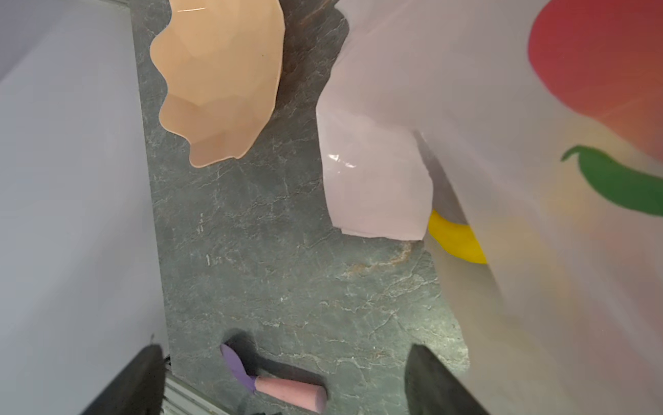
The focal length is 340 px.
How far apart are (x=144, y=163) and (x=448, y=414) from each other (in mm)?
751

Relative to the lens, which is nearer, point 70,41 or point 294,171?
point 294,171

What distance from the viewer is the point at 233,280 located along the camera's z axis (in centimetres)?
51.9

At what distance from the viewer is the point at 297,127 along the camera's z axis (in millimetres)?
406

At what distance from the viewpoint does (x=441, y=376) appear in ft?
0.287

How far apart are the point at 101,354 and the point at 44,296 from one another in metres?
0.153

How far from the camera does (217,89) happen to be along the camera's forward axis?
0.460 metres

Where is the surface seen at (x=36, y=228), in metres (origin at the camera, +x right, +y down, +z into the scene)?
(-0.506, 0.035, 0.531)

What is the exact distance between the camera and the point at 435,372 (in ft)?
0.290

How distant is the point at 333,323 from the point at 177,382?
0.423m

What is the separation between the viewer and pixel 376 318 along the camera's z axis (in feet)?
1.285

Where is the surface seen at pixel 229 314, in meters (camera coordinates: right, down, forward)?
(-0.161, 0.153, 0.537)

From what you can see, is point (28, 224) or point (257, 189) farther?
point (28, 224)

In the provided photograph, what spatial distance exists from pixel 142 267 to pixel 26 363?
22.8cm

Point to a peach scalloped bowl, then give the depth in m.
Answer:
(220,53), 0.450 m

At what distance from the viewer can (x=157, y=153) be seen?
0.594 m

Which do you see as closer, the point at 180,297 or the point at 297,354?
the point at 297,354

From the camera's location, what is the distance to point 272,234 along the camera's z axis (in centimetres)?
45.9
